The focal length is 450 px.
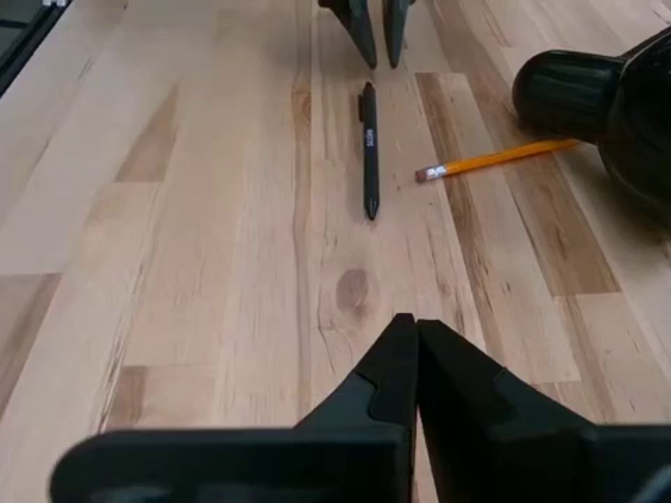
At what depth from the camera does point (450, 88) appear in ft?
1.218

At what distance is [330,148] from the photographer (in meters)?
0.322

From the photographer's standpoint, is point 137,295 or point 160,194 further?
point 160,194

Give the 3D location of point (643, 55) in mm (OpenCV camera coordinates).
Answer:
(180, -115, 247)

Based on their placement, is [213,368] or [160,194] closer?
[213,368]

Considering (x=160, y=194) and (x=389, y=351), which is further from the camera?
(x=160, y=194)

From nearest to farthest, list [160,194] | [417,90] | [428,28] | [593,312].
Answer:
[593,312]
[160,194]
[417,90]
[428,28]

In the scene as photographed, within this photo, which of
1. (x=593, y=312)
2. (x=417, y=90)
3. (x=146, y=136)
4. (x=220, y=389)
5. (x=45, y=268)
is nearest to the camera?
(x=220, y=389)

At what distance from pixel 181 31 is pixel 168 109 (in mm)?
123

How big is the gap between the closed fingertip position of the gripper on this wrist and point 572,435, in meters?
0.072

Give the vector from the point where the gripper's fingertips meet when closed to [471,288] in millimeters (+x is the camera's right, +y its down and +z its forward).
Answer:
(55, 2, 138)

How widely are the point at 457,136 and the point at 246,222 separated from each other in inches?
6.60

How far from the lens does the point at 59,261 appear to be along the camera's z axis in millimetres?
261

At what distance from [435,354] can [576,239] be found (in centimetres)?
22.9

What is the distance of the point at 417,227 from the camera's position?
0.275 m

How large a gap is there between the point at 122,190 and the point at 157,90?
114 millimetres

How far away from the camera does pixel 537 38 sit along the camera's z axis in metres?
0.428

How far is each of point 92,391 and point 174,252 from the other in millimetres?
83

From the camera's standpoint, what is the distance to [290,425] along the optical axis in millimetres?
202

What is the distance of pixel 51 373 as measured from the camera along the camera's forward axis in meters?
0.220

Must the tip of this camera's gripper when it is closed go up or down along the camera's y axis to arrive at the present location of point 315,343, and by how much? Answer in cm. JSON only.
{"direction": "down", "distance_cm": 2.7}

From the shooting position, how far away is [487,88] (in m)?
0.371

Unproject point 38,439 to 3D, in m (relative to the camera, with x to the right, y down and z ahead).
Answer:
(-0.124, 0.079, 0.202)

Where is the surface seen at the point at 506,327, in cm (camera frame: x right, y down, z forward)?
(9.0, 4.0, 23.0)

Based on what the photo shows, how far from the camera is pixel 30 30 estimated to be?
0.422 meters

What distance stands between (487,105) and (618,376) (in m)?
0.232

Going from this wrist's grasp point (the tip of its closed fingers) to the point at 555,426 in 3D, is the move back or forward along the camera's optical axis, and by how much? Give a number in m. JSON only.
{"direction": "back", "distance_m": 0.054}
